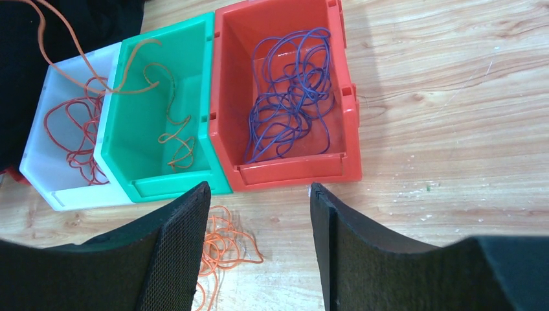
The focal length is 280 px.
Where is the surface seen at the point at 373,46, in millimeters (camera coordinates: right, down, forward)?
(110, -116, 300)

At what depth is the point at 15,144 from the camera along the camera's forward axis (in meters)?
0.358

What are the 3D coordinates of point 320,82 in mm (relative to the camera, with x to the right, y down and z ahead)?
(47, -69, 268)

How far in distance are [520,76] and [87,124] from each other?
484mm

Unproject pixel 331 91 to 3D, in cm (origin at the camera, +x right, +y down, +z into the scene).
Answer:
(6.3, -6.7, 29.7)

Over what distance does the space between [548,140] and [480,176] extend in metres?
0.057

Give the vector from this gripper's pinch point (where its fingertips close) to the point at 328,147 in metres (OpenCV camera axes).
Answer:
(0.061, -0.026, 0.120)

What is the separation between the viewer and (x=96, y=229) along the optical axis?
348 mm

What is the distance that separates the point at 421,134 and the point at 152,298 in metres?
0.255

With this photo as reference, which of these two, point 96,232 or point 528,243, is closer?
point 528,243

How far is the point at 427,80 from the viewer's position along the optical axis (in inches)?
10.64

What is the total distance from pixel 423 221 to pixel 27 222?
1.654ft

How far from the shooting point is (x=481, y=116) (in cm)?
24.4

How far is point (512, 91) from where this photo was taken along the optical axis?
0.797ft

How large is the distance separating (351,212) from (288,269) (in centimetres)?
18.0

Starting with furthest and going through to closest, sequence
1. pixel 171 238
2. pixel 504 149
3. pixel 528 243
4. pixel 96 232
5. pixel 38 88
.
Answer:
pixel 38 88
pixel 96 232
pixel 504 149
pixel 171 238
pixel 528 243

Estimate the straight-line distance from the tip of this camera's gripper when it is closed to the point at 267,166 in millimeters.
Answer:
98

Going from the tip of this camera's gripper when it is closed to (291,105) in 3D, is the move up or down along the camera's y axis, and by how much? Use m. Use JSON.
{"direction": "up", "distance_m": 0.071}

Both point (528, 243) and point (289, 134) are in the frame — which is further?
point (289, 134)

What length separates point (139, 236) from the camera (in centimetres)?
7.8

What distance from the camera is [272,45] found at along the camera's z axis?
12.45 inches

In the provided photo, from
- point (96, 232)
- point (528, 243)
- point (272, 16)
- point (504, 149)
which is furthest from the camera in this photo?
point (96, 232)

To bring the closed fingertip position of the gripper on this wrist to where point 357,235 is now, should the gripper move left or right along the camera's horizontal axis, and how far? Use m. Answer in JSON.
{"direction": "right", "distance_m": 0.030}

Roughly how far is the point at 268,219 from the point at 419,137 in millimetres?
163

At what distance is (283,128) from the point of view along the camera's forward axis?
0.985 ft

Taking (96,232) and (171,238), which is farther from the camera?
(96,232)

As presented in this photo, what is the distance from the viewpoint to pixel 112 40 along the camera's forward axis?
436 millimetres
